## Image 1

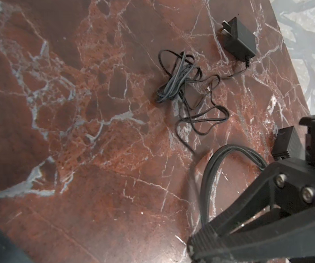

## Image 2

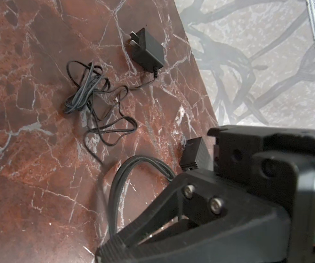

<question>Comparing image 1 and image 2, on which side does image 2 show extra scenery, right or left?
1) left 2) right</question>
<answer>2</answer>
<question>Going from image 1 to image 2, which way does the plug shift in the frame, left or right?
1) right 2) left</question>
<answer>2</answer>
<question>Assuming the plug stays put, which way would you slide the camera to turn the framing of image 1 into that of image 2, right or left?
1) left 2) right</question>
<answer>2</answer>
